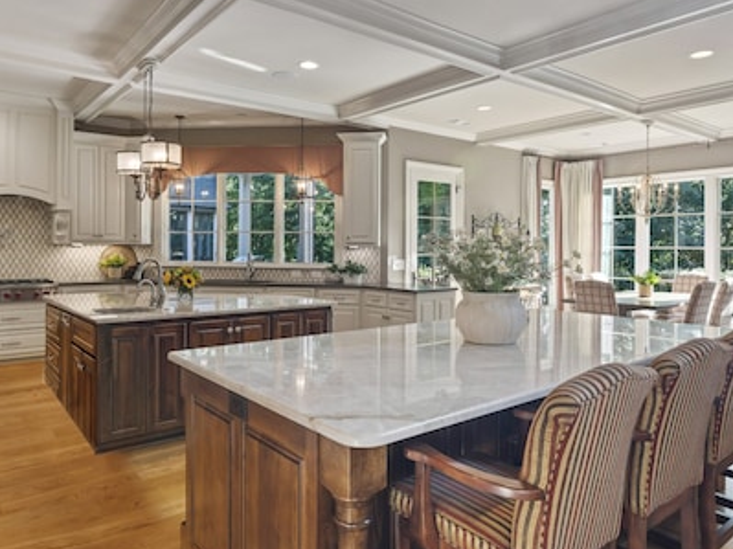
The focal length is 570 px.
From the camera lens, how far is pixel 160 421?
3.66m

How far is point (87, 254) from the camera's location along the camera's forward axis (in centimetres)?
669

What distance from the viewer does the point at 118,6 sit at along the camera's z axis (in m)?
3.55

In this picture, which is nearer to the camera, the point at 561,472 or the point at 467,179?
the point at 561,472

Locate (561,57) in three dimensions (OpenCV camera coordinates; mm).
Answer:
(1389, -1555, 4006)

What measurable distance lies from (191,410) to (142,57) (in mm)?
2994

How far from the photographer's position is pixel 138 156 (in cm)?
432

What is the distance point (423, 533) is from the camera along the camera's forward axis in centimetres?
155

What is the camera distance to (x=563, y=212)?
29.3 ft

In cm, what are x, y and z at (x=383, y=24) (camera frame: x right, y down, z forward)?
(10, -161, 355)

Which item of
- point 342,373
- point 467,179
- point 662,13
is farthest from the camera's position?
point 467,179

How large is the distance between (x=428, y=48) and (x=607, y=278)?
601 cm

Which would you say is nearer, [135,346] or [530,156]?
[135,346]

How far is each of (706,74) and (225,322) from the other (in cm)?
452

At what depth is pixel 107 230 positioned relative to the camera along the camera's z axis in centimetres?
646

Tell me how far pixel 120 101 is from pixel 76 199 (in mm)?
1246

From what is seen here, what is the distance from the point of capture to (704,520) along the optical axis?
218 cm

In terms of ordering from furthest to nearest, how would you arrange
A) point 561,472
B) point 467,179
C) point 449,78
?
point 467,179
point 449,78
point 561,472

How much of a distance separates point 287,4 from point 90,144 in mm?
4131

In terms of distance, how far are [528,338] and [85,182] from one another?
550 cm

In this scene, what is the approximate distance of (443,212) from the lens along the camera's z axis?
722 centimetres

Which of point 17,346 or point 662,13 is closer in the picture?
point 662,13

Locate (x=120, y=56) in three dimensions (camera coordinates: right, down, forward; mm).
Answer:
(-1957, -1739, 4357)
